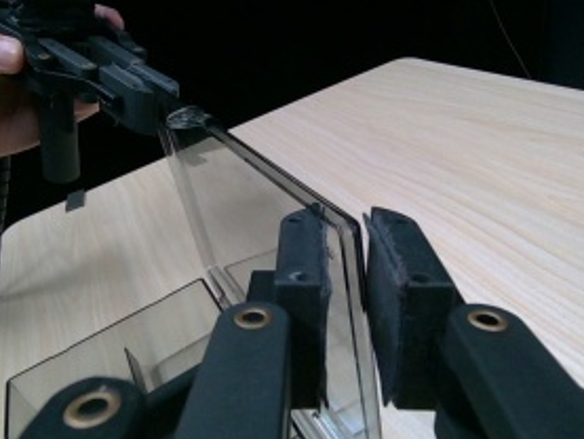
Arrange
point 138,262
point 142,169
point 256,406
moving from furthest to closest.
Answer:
point 142,169, point 138,262, point 256,406

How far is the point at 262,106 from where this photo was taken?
1.066 metres

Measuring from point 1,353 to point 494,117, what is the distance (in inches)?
19.47

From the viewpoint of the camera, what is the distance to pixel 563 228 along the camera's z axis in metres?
0.315

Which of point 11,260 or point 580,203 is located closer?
point 580,203

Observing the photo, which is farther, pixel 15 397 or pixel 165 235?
pixel 165 235

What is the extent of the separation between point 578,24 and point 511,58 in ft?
0.619

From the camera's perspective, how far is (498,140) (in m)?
0.434

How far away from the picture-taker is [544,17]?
1.215 meters

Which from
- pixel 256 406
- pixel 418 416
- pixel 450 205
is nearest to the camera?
pixel 256 406

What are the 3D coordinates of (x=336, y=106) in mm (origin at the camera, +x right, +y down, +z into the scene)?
(58, -147, 594)

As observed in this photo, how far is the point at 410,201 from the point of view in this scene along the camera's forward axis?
386mm

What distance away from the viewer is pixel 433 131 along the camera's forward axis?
479 mm

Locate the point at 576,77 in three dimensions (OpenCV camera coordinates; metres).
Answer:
(0.778, -0.389, 1.226)

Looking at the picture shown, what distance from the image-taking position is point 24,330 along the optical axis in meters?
0.367

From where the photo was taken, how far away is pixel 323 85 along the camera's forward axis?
112.3 cm

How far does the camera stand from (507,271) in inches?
11.69

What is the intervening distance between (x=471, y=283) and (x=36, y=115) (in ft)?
1.026

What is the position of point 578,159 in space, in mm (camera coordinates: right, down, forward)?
(241, -51, 378)

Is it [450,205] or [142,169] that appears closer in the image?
[450,205]

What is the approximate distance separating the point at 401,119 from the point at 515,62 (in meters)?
1.008

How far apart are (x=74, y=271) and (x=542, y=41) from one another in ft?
4.389

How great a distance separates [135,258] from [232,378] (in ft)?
1.254
